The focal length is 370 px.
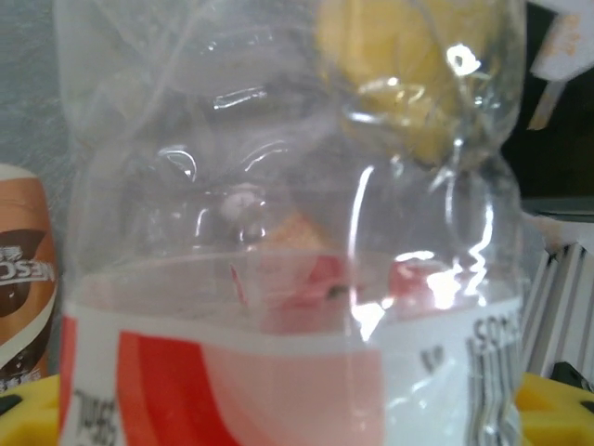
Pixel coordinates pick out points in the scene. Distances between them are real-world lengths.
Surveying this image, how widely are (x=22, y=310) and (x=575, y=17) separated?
0.571 metres

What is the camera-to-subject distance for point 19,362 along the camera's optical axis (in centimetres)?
19.4

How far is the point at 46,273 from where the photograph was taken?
0.215 metres

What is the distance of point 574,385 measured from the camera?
0.370 meters

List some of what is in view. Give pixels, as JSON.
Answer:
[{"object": "red-labelled bottle", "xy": [279, 280]}]

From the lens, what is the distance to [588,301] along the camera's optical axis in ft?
1.514

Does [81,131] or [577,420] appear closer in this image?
[577,420]

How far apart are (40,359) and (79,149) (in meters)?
0.170

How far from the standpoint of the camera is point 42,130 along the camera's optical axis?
0.297 meters

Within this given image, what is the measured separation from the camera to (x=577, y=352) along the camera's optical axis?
419 mm

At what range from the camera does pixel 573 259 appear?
1.634 feet

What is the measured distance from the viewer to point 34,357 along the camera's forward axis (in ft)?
0.661

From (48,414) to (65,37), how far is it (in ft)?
1.277

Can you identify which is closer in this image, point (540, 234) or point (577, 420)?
point (577, 420)

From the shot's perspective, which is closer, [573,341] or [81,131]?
[81,131]

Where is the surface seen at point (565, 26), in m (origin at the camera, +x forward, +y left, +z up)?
(0.408, -0.307, 0.222)

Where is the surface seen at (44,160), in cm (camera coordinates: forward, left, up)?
(28.7, 19.7, 5.0)

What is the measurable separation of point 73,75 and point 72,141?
0.070 m
